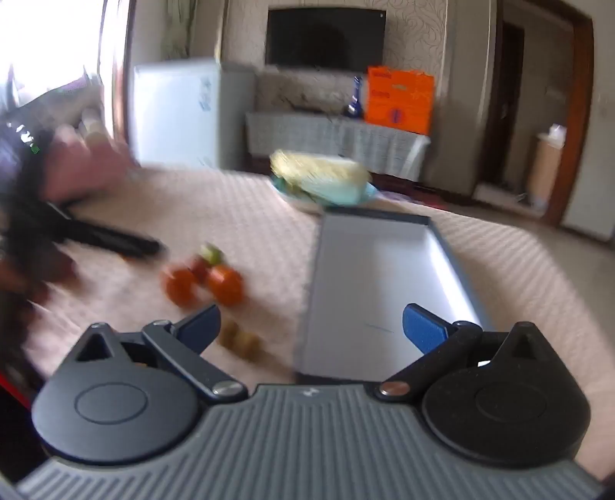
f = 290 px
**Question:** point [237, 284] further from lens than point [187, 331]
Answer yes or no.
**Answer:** Yes.

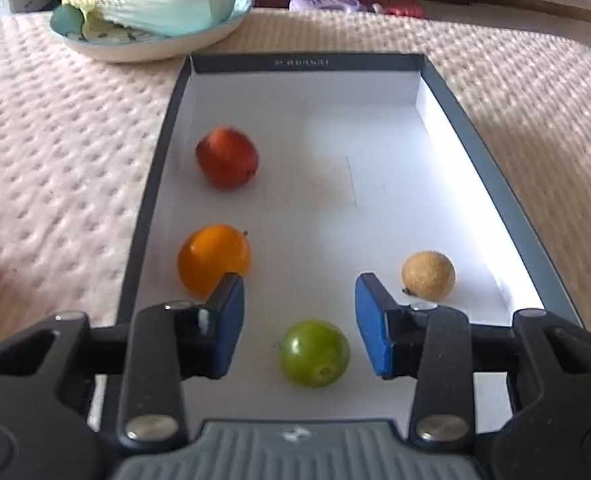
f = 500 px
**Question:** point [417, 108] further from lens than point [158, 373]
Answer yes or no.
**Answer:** Yes.

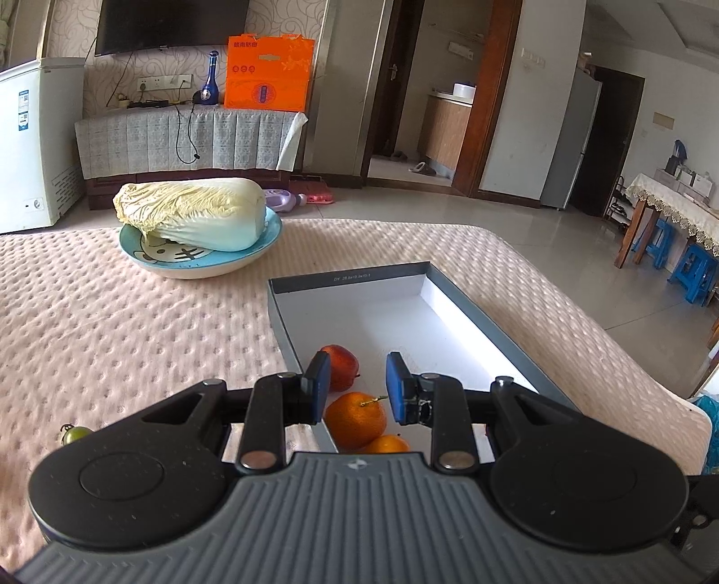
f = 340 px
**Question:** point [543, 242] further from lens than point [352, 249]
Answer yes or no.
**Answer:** Yes.

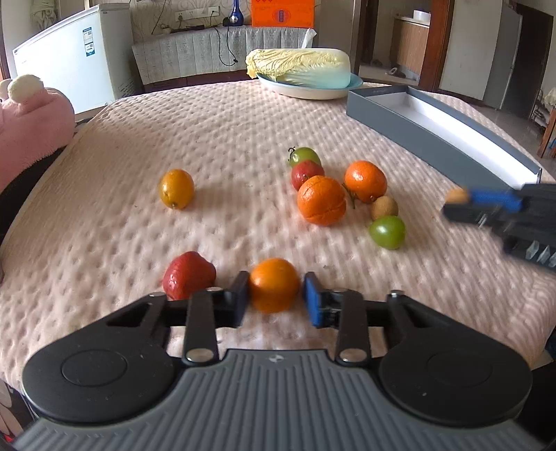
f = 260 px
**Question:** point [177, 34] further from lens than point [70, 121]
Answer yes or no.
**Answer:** Yes.

